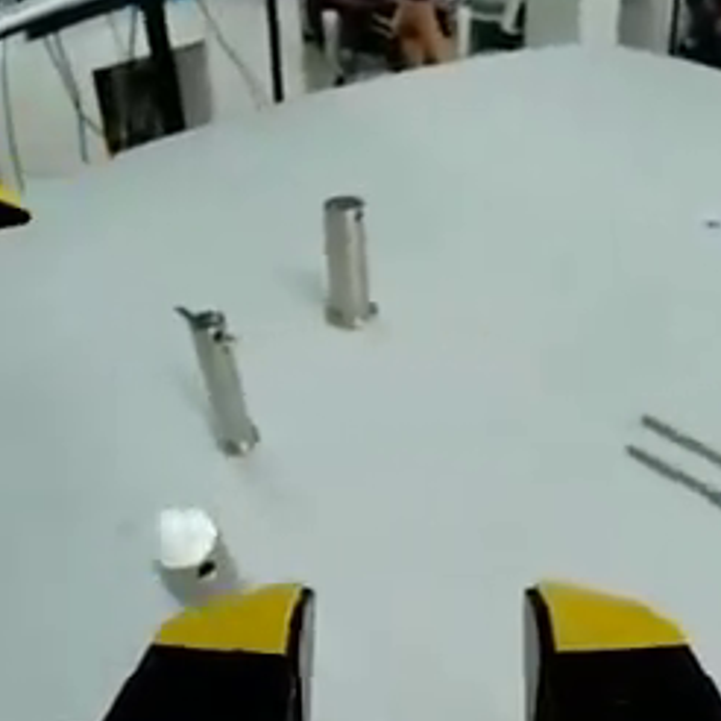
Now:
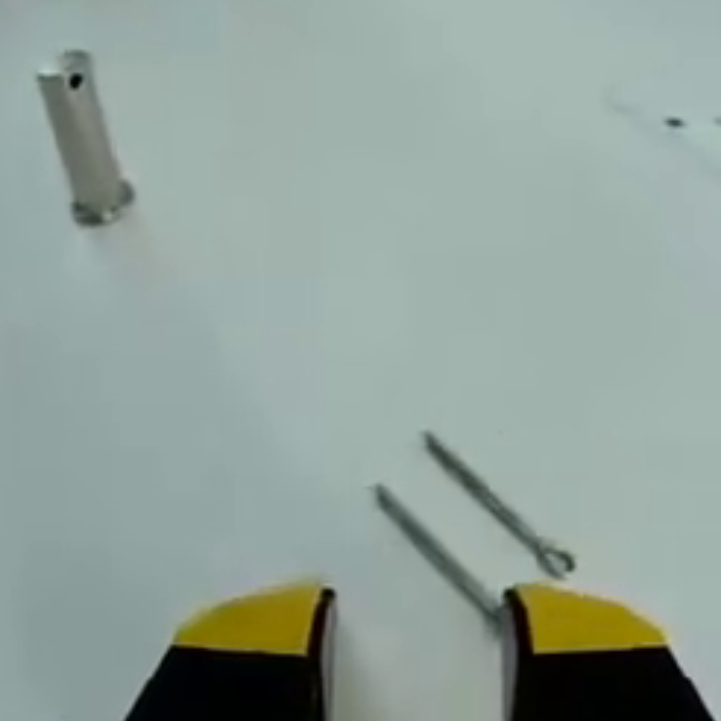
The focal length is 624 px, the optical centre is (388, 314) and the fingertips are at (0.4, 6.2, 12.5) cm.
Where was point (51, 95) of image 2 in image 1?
[333, 225]
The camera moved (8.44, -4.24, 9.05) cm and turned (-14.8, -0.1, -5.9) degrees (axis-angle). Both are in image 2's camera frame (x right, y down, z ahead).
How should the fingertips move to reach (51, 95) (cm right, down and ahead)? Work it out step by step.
Same point in image 1: (333, 225)
Lens distortion: too large to triangulate
Estimated depth ≈ 17.7 cm
Right of the camera ≈ -11.3 cm
Down from the camera ≈ -7.3 cm
From the fingertips = (right, down, depth) - fingertips = (-11.3, -7.3, 17.7) - (0.4, 6.2, 12.5) = (-11.7, -13.5, 5.2) cm
Between the fingers? no
